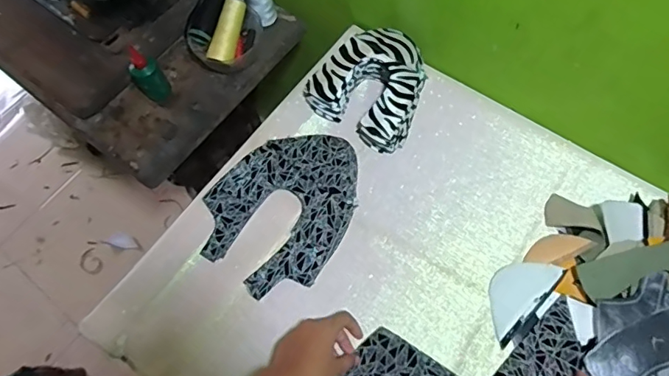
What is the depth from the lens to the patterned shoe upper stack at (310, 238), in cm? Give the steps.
Edge pixels: (267, 141), (266, 294)
Physical span parallel to the image plane ≈ 22.2 cm
Span in the image = √((267 - 266)² + (294 - 141)²) = 153 px
Focal length ≈ 490 px
Distance from the camera = focal length × physical span / span in the image = 490 × 22.2 / 153 = 71.1 cm
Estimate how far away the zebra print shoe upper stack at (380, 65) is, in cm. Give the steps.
Edge pixels: (393, 29), (336, 123)
Physical span parallel to the image plane ≈ 17.3 cm
Span in the image = √((393 - 336)² + (123 - 29)²) = 110 px
Distance from the camera = focal length × physical span / span in the image = 490 × 17.3 / 110 = 77.1 cm
